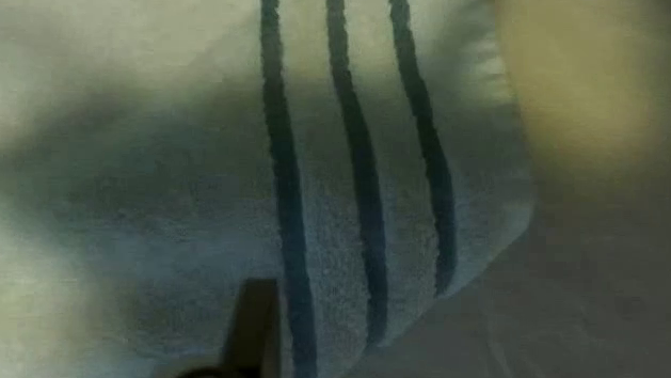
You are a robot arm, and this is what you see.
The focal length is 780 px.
Measure how far the spot at 159,187 and the spot at 641,376 are from each other.
a: 10 cm b: 19 cm c: 34 cm
Answer: b: 19 cm
What is the direct line distance between the spot at 91,141 and the spot at 552,30?
a: 60 cm b: 17 cm c: 32 cm
Answer: b: 17 cm
Find the depth of the spot at 552,30.
a: 29 cm b: 14 cm c: 58 cm
Answer: a: 29 cm
Need depth of the spot at 159,187 from the camera.
a: 13 cm b: 26 cm c: 6 cm
Answer: b: 26 cm
What's the depth of the spot at 177,145 in this frame?
a: 15 cm b: 45 cm c: 26 cm
Answer: c: 26 cm
